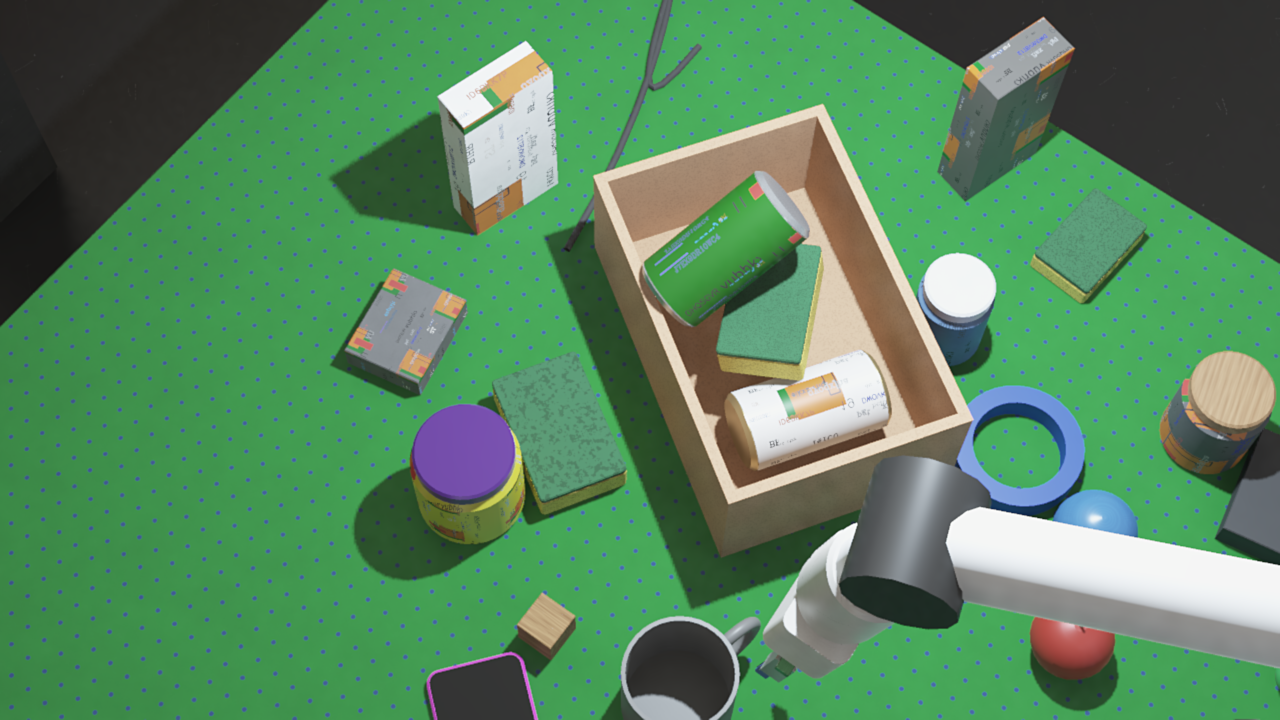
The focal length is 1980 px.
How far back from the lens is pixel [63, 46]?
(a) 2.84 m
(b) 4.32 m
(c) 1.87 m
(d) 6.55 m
(a) 2.84 m
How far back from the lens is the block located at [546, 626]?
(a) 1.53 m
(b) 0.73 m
(a) 1.53 m
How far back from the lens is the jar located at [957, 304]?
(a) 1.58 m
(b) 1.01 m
(a) 1.58 m
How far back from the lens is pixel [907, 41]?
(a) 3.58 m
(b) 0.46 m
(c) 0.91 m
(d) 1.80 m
(d) 1.80 m
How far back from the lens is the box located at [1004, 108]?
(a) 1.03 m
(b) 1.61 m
(b) 1.61 m
